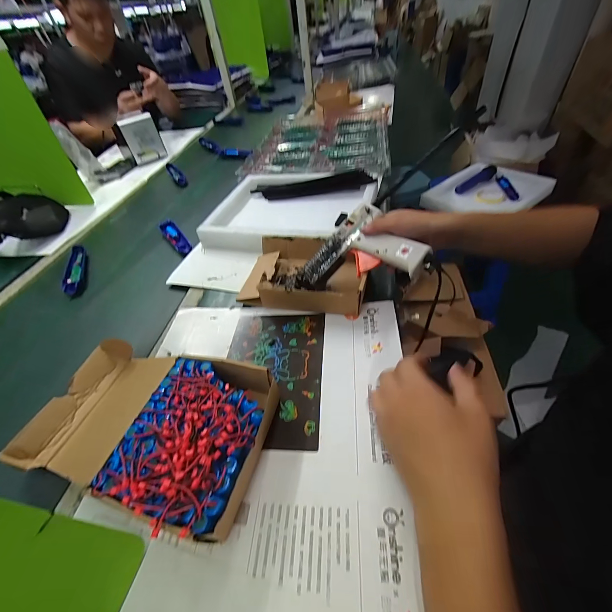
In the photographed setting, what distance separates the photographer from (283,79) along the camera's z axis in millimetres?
1714

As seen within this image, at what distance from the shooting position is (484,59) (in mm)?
1968

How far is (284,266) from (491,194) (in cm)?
78.6

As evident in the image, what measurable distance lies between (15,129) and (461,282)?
1.247 meters

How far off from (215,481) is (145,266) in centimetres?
50.5

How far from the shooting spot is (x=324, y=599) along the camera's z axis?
252mm

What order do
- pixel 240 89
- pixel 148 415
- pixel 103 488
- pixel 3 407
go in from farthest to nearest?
pixel 240 89 > pixel 3 407 > pixel 148 415 > pixel 103 488

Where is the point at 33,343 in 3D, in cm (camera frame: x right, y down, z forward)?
(-48.3, 6.7, 52.9)

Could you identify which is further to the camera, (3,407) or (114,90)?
(114,90)

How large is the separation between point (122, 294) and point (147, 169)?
0.618 meters

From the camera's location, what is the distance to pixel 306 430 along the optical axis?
357 mm

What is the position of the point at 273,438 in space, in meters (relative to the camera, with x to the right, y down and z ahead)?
(-0.039, 0.157, 0.354)

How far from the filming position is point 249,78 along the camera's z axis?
1.613 meters

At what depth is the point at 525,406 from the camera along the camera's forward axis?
1.013m

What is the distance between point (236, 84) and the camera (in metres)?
1.561

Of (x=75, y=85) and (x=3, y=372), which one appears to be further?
(x=75, y=85)

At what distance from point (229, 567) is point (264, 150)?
98.0cm

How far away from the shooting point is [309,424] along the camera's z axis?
1.182 ft

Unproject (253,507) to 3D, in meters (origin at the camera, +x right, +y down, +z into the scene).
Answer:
(-0.054, 0.208, 0.309)

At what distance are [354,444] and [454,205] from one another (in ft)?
3.020

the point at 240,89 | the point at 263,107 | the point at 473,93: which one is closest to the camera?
the point at 263,107

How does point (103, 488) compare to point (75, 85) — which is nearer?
point (103, 488)

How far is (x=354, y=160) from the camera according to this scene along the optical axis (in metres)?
0.812
